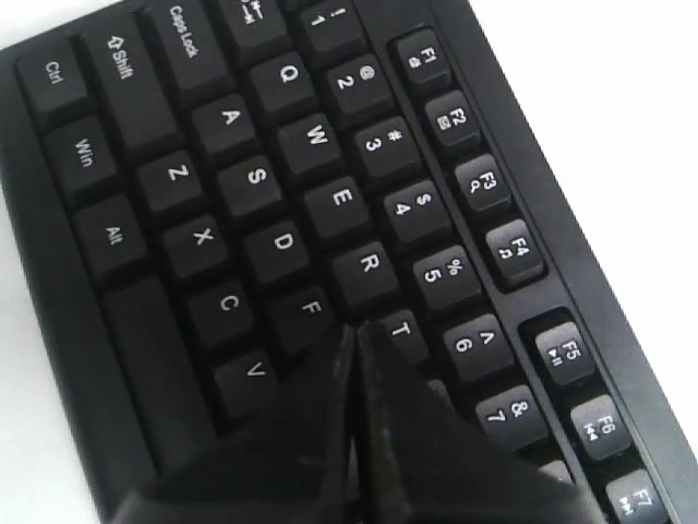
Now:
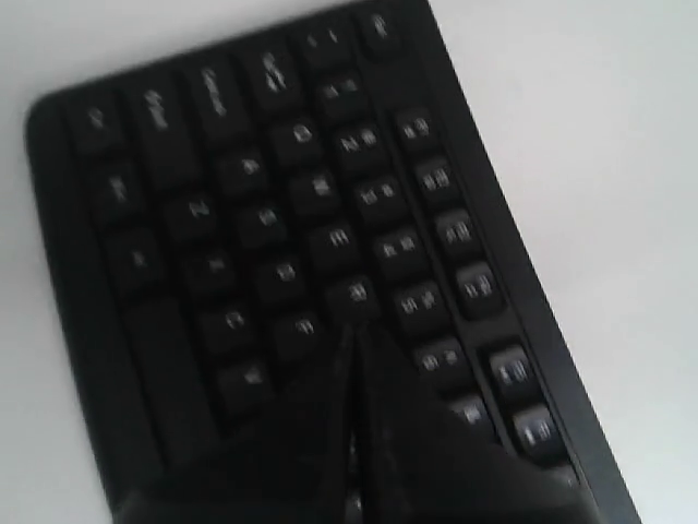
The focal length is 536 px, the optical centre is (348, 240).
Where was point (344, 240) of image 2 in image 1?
[348, 200]
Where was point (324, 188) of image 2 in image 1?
[323, 140]
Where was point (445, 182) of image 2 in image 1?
[463, 122]
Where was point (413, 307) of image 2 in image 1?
[438, 278]
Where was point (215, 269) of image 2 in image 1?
[202, 241]
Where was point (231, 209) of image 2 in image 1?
[216, 170]
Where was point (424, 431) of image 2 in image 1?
on the gripper
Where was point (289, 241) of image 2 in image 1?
[285, 204]
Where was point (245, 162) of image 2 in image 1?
[227, 113]
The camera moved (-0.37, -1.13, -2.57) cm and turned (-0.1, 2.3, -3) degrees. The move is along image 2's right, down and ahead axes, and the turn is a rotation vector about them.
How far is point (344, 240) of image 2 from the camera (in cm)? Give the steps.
Match in image 1: (348, 200)
Lens distortion: small
Corrected for the turn = (348, 200) rotated by (0.1, -2.3, 3) degrees = (329, 199)
Shift in y = 199 − 240 = -41 px
Pixels from centre = 199 − 240 = -41 px
Depth = (focal length × move down − pixels from centre × move ahead) / shift = (536 × (-1.13) − (-41) × (-2.57)) / (-41) = (-605.68 − 105.37) / (-41) = -711.05 / (-41) = 17.3 cm
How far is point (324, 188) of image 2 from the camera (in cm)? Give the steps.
Match in image 1: (323, 140)
Lens distortion: small
Corrected for the turn = (323, 140) rotated by (0.1, -2.3, 3) degrees = (307, 137)
Shift in y = 137 − 188 = -51 px
Pixels from centre = 137 − 240 = -103 px
Depth = (focal length × move down − pixels from centre × move ahead) / shift = (536 × (-1.13) − (-103) × (-2.57)) / (-51) = (-605.68 − 264.71) / (-51) = -870.39 / (-51) = 17.1 cm
